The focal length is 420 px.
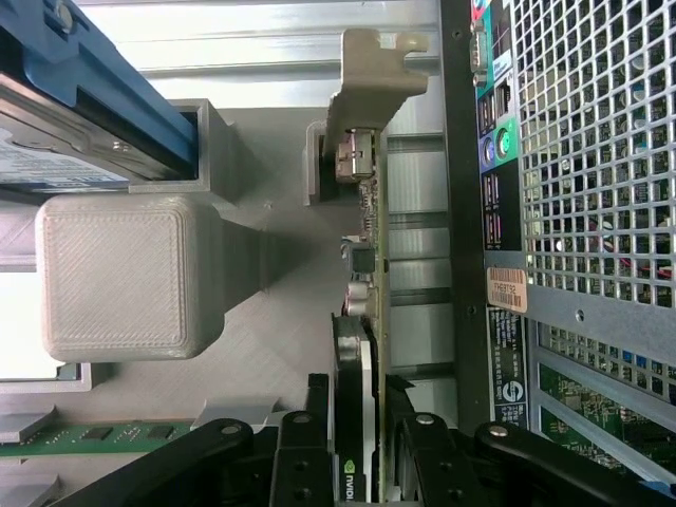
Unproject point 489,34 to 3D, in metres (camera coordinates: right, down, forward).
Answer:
(0.067, -0.098, 0.180)

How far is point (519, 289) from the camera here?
0.17 m

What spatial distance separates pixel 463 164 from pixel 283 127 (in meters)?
0.09

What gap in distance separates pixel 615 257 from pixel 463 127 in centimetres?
10.8

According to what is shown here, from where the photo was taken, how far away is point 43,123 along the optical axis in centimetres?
10.0

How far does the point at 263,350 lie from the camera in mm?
210

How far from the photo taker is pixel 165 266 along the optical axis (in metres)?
0.07

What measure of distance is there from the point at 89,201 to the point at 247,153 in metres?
0.14

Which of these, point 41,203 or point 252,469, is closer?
point 252,469

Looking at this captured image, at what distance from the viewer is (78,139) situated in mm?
115

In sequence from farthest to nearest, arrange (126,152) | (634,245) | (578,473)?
1. (126,152)
2. (634,245)
3. (578,473)

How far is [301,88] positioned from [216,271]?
164 mm

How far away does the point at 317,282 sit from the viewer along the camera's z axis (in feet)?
0.69

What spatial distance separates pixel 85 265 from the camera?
0.07 meters

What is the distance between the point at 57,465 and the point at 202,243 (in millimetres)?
208

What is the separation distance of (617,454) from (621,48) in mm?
125

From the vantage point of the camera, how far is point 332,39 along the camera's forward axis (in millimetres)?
214

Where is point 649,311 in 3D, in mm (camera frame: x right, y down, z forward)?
(76, 13, 101)

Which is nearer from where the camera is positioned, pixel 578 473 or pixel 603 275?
pixel 578 473

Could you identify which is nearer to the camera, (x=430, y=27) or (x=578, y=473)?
(x=578, y=473)

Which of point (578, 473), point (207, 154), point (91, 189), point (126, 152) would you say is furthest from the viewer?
point (91, 189)

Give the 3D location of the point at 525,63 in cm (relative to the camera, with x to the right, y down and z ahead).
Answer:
(7.0, -7.2, 15.3)

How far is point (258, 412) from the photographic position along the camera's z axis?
0.20 metres
